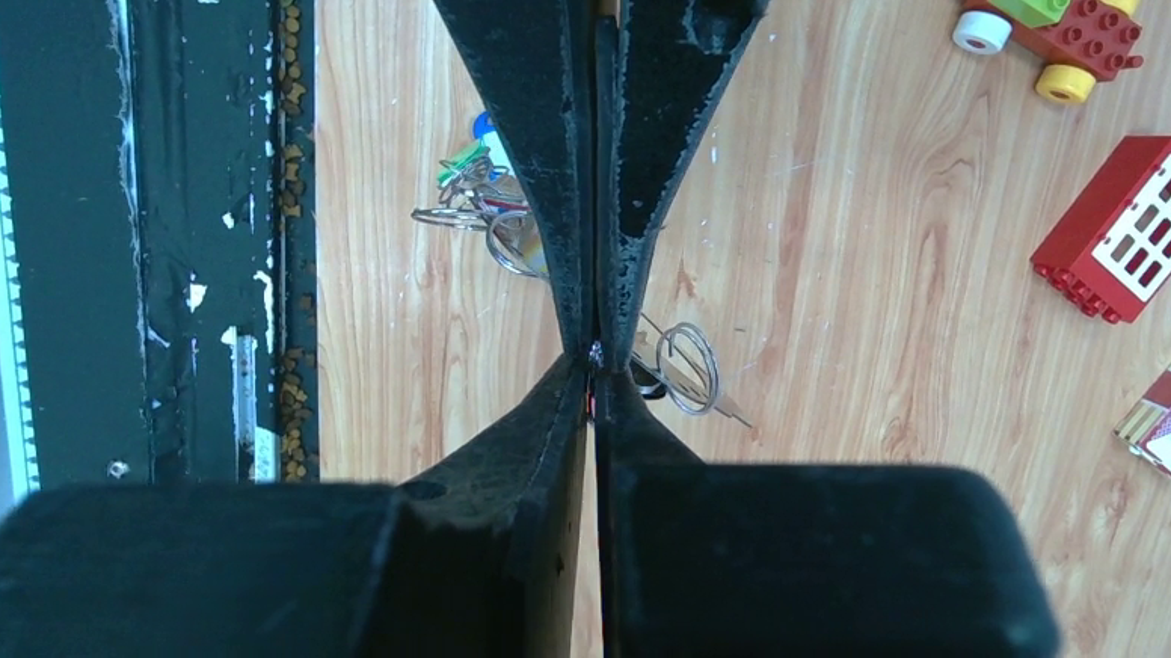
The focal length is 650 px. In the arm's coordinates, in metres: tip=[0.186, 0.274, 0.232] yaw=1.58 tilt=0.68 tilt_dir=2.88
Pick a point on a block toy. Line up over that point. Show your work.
Block toy: pixel (1153, 198)
Going straight down, the gripper lands at: (528, 239)
Gap right in the picture ≈ 0.364 m
Gap up in the picture ≈ 0.015 m
Picture right, in the arm's axes = (cos(yaw), sin(yaw)) = (cos(1.58), sin(1.58)) = (-0.009, 1.000)
Picture up, in the arm's axes = (-sin(yaw), cos(yaw)) = (-1.000, -0.009)
Move = gap right × picture right + gap up × picture up = 0.364 × (-0.009, 1.000) + 0.015 × (-1.000, -0.009) = (-0.018, 0.364) m
New position = tip + move = (0.186, 0.274) + (-0.018, 0.364) = (0.168, 0.638) m
Distance to move = √((-0.018)² + 0.364²) = 0.364 m
Lined up before moving (within 0.02 m)? 0.364 ≥ 0.02, so no
